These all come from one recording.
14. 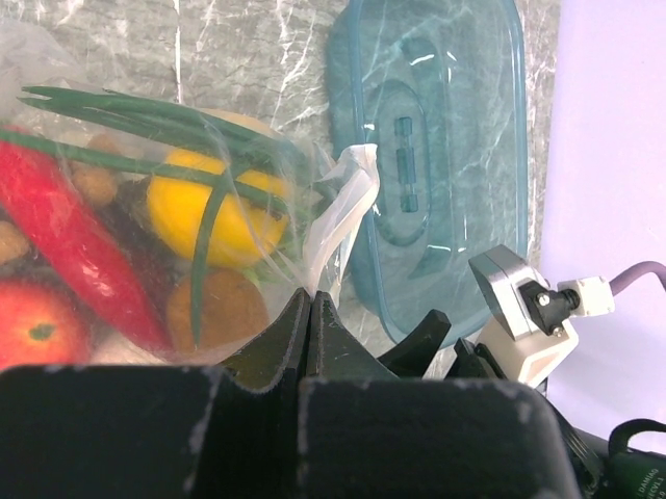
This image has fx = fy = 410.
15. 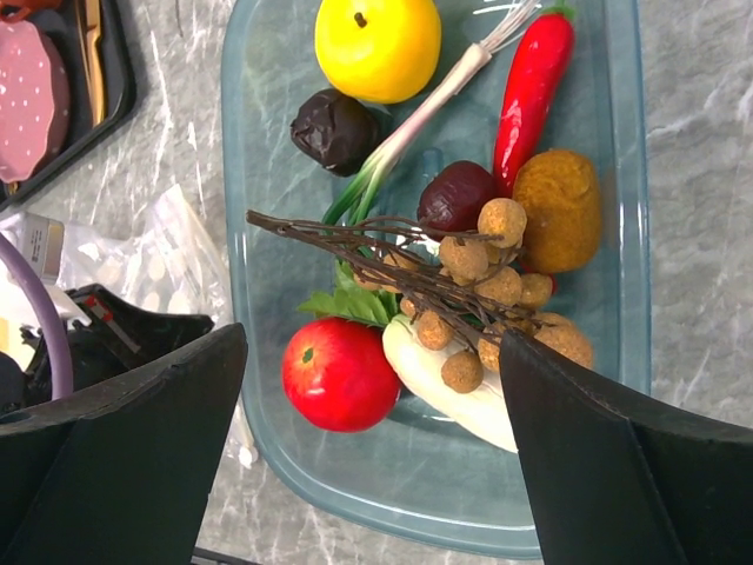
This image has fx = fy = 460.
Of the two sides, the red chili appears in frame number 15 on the right.
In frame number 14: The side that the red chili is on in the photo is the left.
